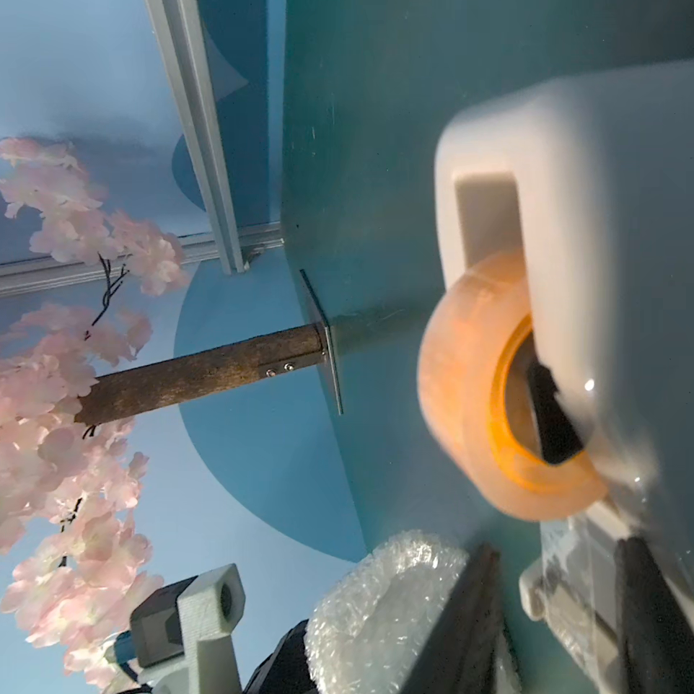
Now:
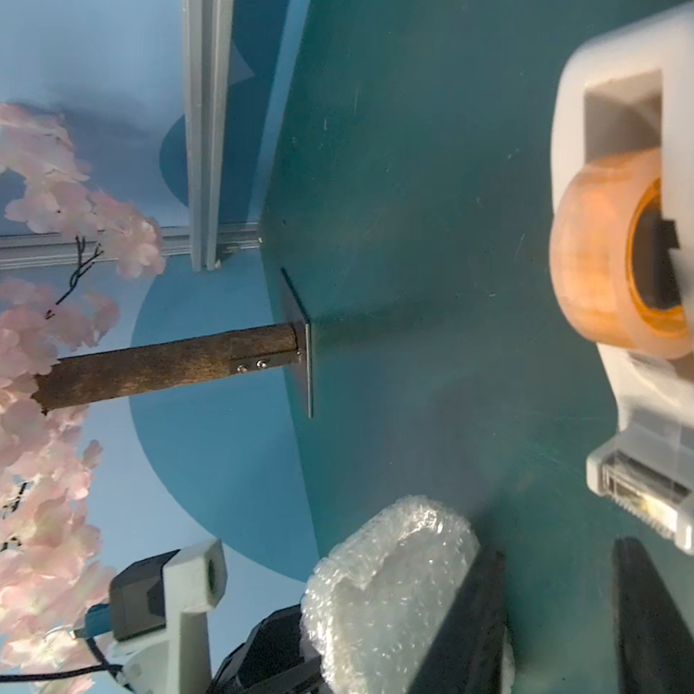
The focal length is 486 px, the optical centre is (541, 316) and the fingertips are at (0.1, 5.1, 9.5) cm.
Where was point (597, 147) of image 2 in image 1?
[483, 244]
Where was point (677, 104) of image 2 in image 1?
[534, 222]
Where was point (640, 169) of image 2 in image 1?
[514, 288]
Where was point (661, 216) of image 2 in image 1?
[535, 350]
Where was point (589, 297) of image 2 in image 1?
[455, 434]
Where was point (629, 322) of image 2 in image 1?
[491, 477]
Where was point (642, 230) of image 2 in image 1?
[520, 360]
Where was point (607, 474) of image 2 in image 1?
[538, 596]
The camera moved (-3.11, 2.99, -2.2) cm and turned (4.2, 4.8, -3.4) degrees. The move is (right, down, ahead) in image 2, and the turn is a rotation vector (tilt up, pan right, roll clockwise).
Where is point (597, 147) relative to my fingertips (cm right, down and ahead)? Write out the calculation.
Same point in image 1: (483, 244)
Lens distortion: small
Without the rotation = (483, 244) rotated by (-4.2, -4.8, 3.4) degrees = (445, 275)
Disparity in x = 445 - 597 = -152 px
Pixels from centre = 445 - 541 = -96 px
Depth = (focal length · move right - pixels from centre · move ahead) / disparity = (486 · (-3.11) - (-96) · (-2.2)) / (-152) = (-1511.46 - 211.2) / (-152) = -1722.66 / (-152) = 11.3 cm
Right of the camera ≈ 1.3 cm
Down from the camera ≈ -3.7 cm
From the fingertips = (right, down, depth) - fingertips = (1.3, -3.7, 11.3) - (0.1, 5.1, 9.5) = (1.2, -8.8, 1.8) cm
Would the fingertips close on that exact spot? no
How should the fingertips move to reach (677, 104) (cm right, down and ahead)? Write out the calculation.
Same point in image 1: (534, 222)
Lens distortion: small
Without the rotation = (534, 222) rotated by (-4.2, -4.8, 3.4) degrees = (498, 257)
Disparity in x = 498 - 677 = -179 px
Pixels from centre = 498 - 541 = -43 px
Depth = (focal length · move right - pixels from centre · move ahead) / disparity = (486 · (-3.11) - (-43) · (-2.2)) / (-179) = (-1511.46 - 94.6) / (-179) = -1606.06 / (-179) = 9.0 cm
Right of the camera ≈ 2.5 cm
Down from the camera ≈ -3.6 cm
From the fingertips = (right, down, depth) - fingertips = (2.5, -3.6, 9.0) - (0.1, 5.1, 9.5) = (2.4, -8.7, -0.5) cm
Would the fingertips close on that exact spot? no
